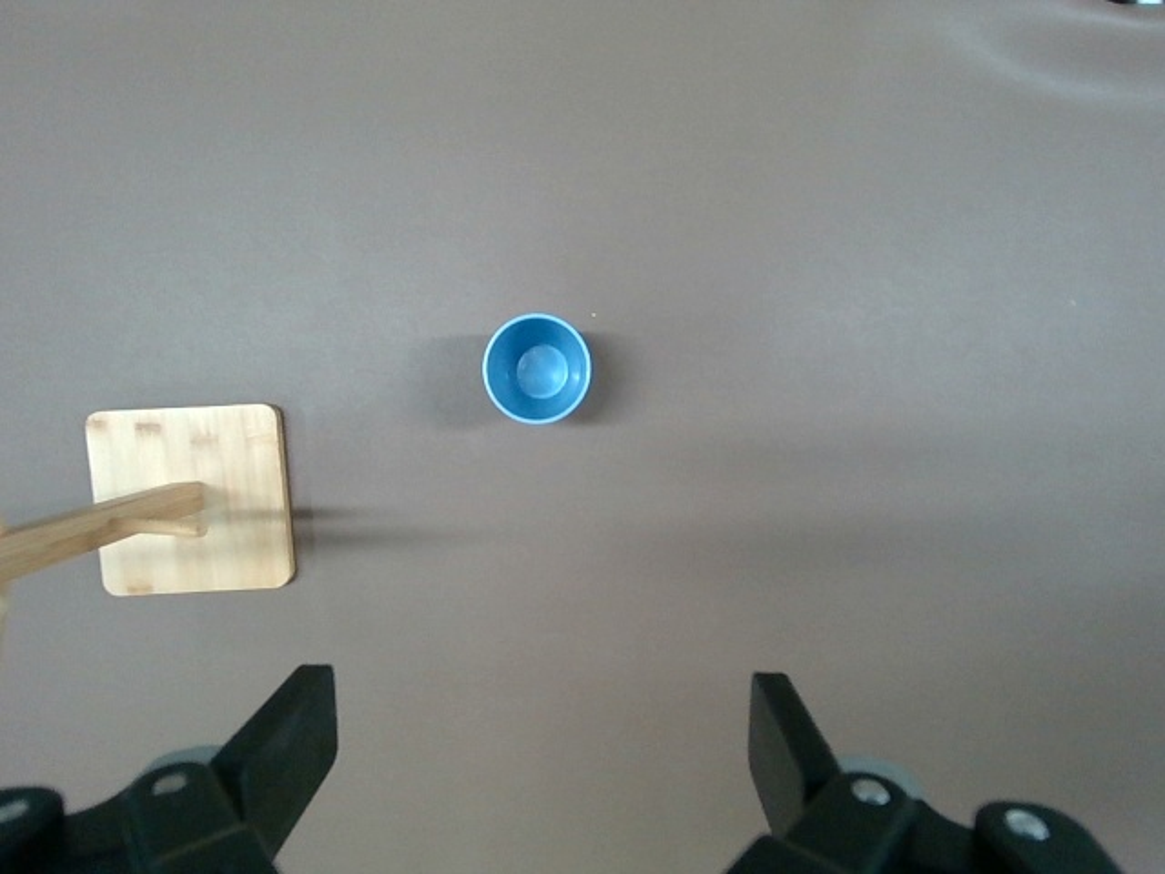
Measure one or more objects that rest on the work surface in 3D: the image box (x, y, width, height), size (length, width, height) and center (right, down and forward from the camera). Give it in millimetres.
- blue cup: [482, 313, 110, 111]; [84, 84, 52]; [-37, -56, 588] mm

